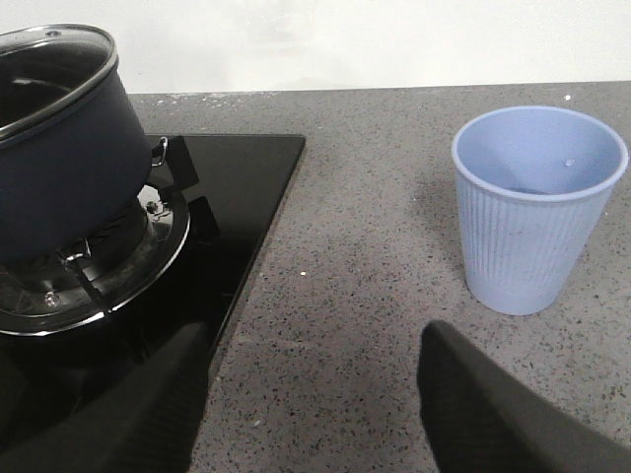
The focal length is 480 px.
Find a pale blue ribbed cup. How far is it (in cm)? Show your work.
Location: (539, 169)
Endpoints: (468, 287), (563, 109)
Span in the image = √((563 - 468)² + (287 - 109)²) = 202 px
Actual span ≈ 11.7 cm
Depth = focal length × actual span / span in the image = 480 × 11.7 / 202 = 27.8 cm
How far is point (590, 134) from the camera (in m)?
0.26
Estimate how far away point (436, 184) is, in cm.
40.2
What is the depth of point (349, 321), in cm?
31.5
